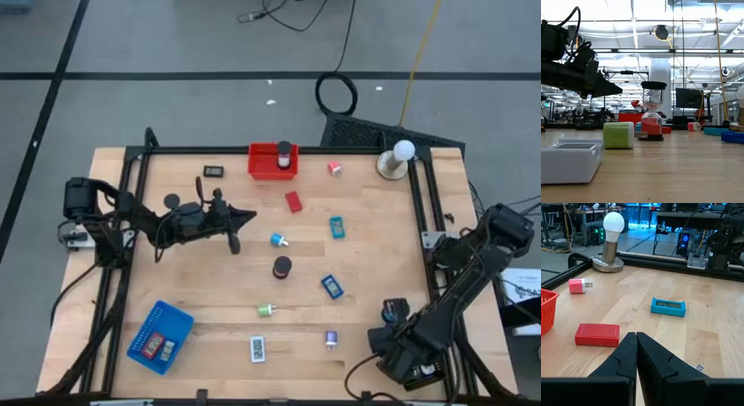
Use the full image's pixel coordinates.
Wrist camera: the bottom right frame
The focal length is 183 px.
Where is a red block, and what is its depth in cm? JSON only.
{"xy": [597, 334], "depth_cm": 25.5}
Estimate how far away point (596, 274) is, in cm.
50.8
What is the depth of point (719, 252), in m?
0.50
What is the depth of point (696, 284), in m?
0.46
